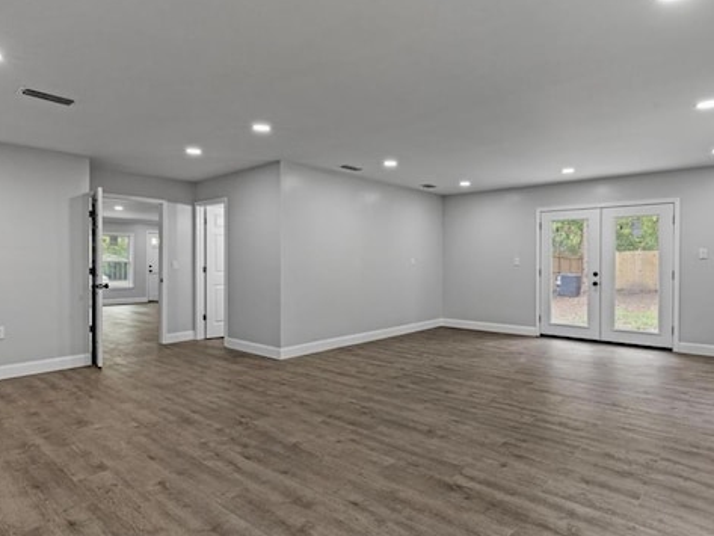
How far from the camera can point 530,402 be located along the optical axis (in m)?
3.95

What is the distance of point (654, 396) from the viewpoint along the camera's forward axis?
4086 millimetres

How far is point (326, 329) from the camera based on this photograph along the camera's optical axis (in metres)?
6.37

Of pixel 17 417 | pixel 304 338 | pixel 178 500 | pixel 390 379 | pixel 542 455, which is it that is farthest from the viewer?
pixel 304 338

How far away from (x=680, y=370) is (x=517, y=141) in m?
3.21

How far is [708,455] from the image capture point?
2825mm

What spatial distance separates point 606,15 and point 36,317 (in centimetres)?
597

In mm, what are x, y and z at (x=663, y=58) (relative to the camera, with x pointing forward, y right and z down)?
(2704, 1877, -1282)

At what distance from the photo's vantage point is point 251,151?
17.4 feet

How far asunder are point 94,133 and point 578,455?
5.00m

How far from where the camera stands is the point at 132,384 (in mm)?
4757

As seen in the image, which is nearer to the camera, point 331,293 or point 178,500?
point 178,500

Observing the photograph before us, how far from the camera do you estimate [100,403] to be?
13.4ft

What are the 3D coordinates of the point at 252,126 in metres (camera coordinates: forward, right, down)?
(4.31, -0.96, -1.33)

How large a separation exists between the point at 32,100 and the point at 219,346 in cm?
403

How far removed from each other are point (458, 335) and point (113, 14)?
6409mm

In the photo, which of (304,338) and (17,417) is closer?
(17,417)

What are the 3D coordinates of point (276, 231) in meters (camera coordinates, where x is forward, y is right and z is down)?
(5.79, -1.00, -0.46)

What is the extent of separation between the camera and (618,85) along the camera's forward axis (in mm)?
3138

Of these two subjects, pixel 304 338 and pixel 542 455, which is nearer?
pixel 542 455

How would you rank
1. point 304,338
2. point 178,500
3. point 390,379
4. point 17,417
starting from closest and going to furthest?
point 178,500, point 17,417, point 390,379, point 304,338

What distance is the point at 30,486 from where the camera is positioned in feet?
8.51

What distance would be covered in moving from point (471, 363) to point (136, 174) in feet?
17.6
